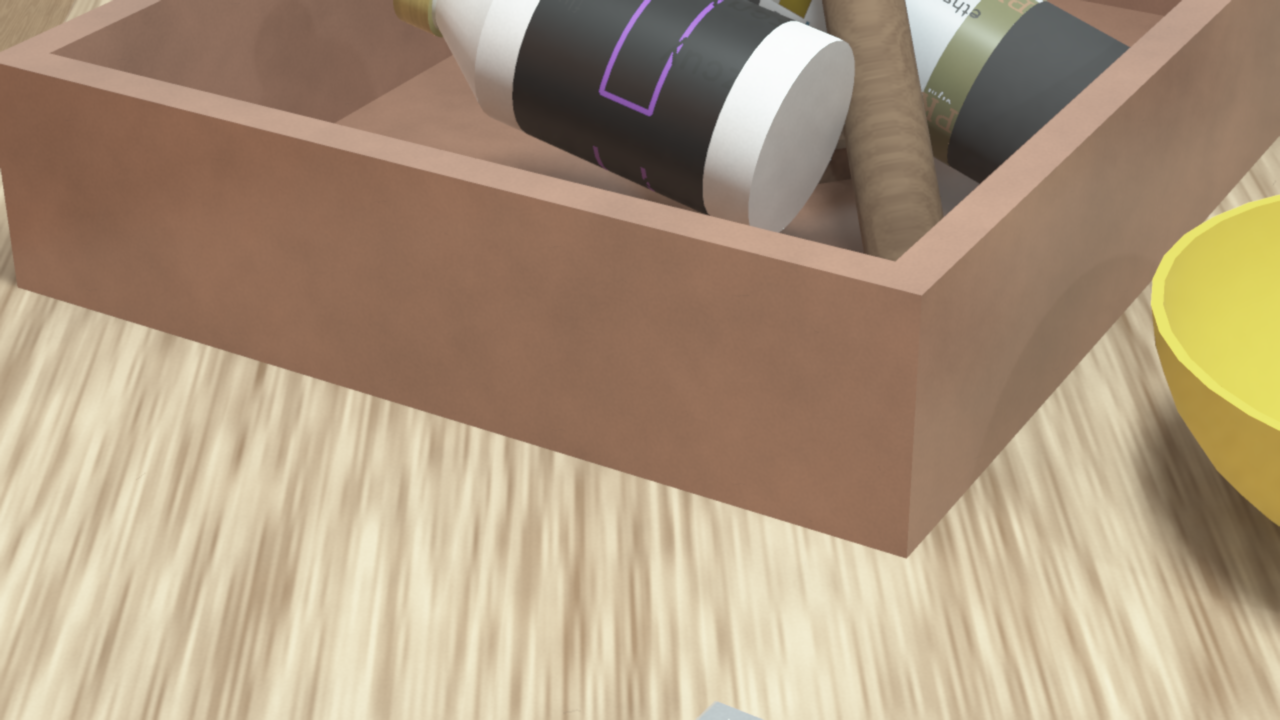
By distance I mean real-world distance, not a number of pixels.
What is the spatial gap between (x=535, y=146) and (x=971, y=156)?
0.159 metres

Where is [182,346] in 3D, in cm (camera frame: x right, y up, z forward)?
(-13.4, 0.4, 71.8)

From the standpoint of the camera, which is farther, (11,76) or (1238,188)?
(1238,188)

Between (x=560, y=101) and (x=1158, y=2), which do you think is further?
(x=1158, y=2)

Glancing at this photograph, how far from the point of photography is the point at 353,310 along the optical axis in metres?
0.681

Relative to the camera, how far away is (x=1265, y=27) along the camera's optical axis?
0.795 m

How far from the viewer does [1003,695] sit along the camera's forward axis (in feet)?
1.862

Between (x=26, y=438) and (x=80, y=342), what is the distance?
55 mm

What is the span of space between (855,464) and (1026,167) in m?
0.096

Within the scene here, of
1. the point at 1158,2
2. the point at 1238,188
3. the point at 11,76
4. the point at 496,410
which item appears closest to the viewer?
the point at 496,410

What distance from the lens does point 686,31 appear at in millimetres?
690

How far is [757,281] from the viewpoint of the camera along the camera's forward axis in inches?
23.81

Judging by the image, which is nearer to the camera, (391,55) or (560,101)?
(560,101)

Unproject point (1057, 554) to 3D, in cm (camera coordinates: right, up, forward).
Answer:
(10.6, -4.9, 61.9)

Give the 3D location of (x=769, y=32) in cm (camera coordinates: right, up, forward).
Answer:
(3.6, 9.2, 68.9)

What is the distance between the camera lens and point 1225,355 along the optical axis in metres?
0.658

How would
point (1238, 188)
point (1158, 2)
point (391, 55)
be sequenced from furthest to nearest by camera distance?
point (1158, 2) > point (391, 55) > point (1238, 188)

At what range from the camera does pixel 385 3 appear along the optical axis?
33.95 inches

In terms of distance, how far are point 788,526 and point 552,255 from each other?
93 millimetres

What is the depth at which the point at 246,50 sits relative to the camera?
800 mm

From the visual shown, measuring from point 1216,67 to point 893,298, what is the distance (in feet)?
0.723

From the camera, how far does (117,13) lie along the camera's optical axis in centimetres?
74.7

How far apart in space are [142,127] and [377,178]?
8.2cm
